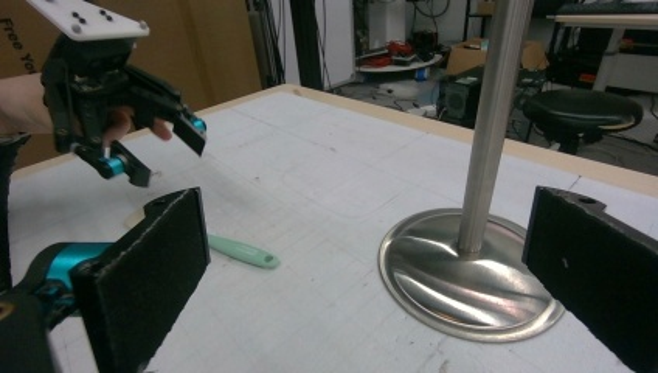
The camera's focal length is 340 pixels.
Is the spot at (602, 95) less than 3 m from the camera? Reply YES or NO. YES
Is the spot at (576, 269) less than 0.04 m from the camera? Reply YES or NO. NO
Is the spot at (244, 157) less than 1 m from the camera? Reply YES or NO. YES
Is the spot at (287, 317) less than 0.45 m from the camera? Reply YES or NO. YES
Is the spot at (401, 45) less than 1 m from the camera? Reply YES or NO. NO
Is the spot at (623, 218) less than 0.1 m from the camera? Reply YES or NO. NO
